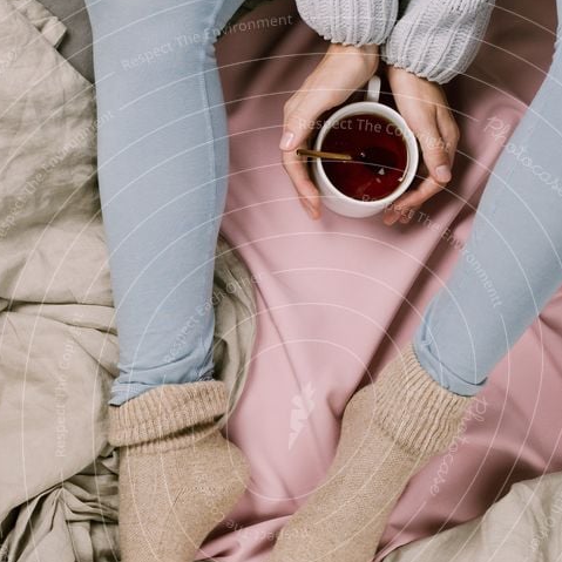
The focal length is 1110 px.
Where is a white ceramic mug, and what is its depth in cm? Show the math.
Location: (408, 141)
Endpoints: (349, 215), (380, 79)
Span in pixels = √((380 - 349)² + (215 - 79)²) = 139 px
Real span ≈ 10.8 cm
Distance = focal length · real span / span in pixels = 1110 · 10.8 / 139 = 86.2 cm
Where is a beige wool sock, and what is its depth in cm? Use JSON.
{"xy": [162, 513], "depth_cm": 89.2}
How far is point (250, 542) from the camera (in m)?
0.945
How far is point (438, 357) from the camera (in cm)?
87.0
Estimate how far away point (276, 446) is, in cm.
94.7
